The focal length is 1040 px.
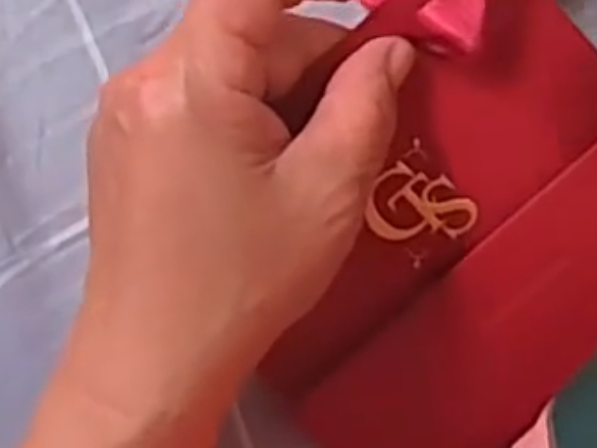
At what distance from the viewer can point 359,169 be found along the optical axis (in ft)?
0.851

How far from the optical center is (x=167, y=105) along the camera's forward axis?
242 millimetres

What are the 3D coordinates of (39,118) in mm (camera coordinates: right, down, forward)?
(-81, -34, 330)

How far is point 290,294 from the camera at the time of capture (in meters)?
0.256

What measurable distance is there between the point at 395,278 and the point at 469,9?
0.266 feet

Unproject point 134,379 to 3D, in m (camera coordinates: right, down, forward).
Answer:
(-0.039, 0.037, 0.256)

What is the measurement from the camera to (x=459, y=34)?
0.913ft

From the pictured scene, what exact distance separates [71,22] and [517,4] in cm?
13.7

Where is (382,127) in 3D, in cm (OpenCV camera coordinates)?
(2.2, -2.5, 26.8)

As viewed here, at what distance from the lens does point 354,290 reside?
12.10 inches

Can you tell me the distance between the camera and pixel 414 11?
28.0 cm

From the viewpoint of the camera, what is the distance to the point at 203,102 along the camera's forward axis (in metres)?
0.242

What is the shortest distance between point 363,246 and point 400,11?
0.069 meters

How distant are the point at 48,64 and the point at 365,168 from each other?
0.121 m

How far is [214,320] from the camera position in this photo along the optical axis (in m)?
0.248

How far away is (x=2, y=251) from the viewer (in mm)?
334

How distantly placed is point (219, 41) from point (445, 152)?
8.2 centimetres
